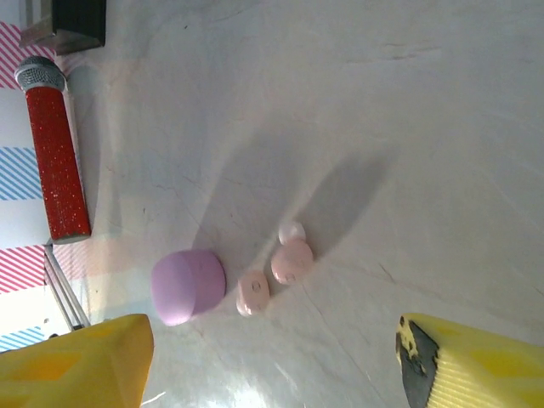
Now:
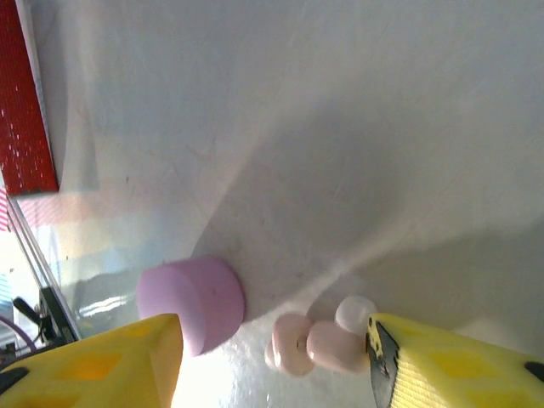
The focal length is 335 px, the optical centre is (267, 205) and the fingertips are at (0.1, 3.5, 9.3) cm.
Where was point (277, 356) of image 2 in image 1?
[244, 303]
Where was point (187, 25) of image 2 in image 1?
[179, 97]
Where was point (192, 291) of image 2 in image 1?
[186, 266]
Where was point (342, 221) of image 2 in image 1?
[274, 201]
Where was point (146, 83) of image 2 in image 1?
[155, 138]
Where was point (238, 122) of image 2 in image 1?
[213, 153]
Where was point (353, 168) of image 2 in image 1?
[275, 168]
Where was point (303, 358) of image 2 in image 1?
[258, 297]
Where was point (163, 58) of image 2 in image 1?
[165, 119]
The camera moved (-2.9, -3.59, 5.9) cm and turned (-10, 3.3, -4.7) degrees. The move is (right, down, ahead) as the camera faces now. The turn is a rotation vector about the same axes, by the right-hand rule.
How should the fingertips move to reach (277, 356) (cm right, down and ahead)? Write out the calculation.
Match in image 1: (244, 303)
Lens distortion: small
With the camera's turn undone = (244, 303) rotated by (10, -3.3, 4.7) degrees = (220, 240)
Disparity in y = 240 − 356 = -116 px
Pixels from centre = 240 − 205 = 35 px
Depth = (focal length × move down − pixels from centre × move ahead) ÷ disparity = (335 × (-3.59) − 35 × 5.9) ÷ (-116) = (-1202.65 − 206.5) ÷ (-116) = -1409.15 ÷ (-116) = 12.1 cm
Right of the camera = (x − centre x) × depth ÷ focal length = (277 − 267) × 12.1 ÷ 335 = 0.4 cm
Down from the camera = (y − centre y) × depth ÷ focal length = (356 − 205) × 12.1 ÷ 335 = 5.5 cm
From the fingertips = (right, down, depth) − fingertips = (0.4, 5.5, 12.1) − (0.1, 3.5, 9.3) = (0.3, 2.0, 2.8) cm
Between the fingers? no
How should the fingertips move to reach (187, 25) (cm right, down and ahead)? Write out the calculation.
Match in image 1: (179, 97)
Lens distortion: small
With the camera's turn undone = (179, 97) rotated by (10, -3.3, 4.7) degrees = (163, 17)
Disparity in x = 163 − 187 = -24 px
Pixels from centre = 163 − 267 = -104 px
Depth = (focal length × move right − pixels from centre × move ahead) ÷ disparity = (335 × (-2.9) − (-104) × 5.9) ÷ (-24) = (-971.5 − (-613.6)) ÷ (-24) = -357.9 ÷ (-24) = 14.9 cm
Right of the camera = (x − centre x) × depth ÷ focal length = (187 − 267) × 14.9 ÷ 335 = -3.6 cm
Down from the camera = (y − centre y) × depth ÷ focal length = (25 − 205) × 14.9 ÷ 335 = -8.0 cm
From the fingertips = (right, down, depth) − fingertips = (-3.6, -8.0, 14.9) − (0.1, 3.5, 9.3) = (-3.7, -11.5, 5.6) cm
Between the fingers? no
